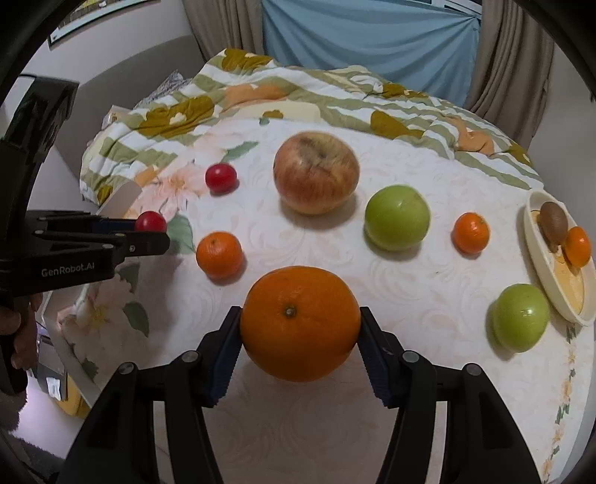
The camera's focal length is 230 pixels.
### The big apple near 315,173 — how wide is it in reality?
6.8 centimetres.

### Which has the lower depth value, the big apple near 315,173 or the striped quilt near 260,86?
The big apple.

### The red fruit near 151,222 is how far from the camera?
15.5 centimetres.

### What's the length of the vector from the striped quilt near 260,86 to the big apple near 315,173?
79.2 centimetres.

